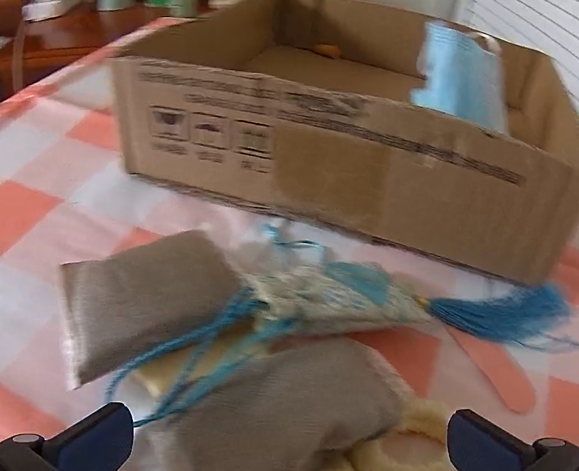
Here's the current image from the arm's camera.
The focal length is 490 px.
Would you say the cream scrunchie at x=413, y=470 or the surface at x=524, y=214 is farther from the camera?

The surface at x=524, y=214

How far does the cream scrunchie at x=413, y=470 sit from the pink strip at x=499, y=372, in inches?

2.9 inches

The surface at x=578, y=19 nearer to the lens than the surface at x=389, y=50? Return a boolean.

False

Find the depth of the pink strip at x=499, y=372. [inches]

8.0 inches

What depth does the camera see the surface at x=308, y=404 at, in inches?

6.3 inches

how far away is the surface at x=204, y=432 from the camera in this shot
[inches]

5.9 inches

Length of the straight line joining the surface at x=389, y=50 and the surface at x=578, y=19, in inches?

13.9 inches

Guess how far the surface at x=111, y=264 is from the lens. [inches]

8.0 inches

